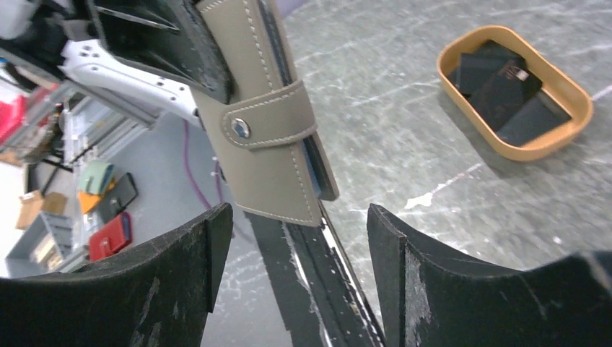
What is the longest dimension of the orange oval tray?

~19.6 centimetres

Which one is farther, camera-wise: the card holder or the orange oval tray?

The orange oval tray

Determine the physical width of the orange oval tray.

~11.8 centimetres

